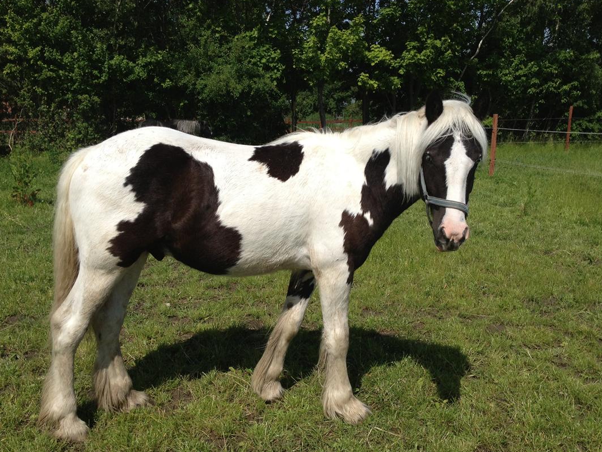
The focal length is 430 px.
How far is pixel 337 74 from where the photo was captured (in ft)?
73.6

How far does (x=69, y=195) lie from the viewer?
2.65 metres

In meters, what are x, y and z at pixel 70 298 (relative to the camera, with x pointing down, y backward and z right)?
(0.45, -2.66, -1.42)

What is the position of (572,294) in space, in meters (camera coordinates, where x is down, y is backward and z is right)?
(0.77, -4.83, 3.06)

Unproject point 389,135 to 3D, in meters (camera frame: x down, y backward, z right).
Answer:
(-0.60, -2.89, 0.59)

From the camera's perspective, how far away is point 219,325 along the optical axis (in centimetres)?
417

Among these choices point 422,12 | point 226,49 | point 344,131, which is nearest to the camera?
point 344,131

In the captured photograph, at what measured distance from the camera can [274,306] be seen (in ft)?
15.2

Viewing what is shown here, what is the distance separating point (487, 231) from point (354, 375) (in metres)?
4.63

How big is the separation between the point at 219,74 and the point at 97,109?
16.2ft

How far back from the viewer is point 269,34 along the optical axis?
2056 centimetres

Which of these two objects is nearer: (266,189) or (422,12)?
(266,189)

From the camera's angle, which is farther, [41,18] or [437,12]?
[437,12]

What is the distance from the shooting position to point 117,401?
292cm

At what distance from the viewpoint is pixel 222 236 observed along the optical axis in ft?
8.69

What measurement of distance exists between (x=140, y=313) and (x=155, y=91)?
15.9 meters

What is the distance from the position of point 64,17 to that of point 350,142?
1670 cm

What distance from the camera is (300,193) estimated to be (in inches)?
109

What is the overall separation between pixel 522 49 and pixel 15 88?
75.4ft

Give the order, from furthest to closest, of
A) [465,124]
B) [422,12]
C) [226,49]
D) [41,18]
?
[422,12] > [226,49] > [41,18] > [465,124]

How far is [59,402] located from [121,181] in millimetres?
1413

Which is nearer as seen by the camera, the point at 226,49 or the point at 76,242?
the point at 76,242

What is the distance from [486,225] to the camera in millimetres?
7479
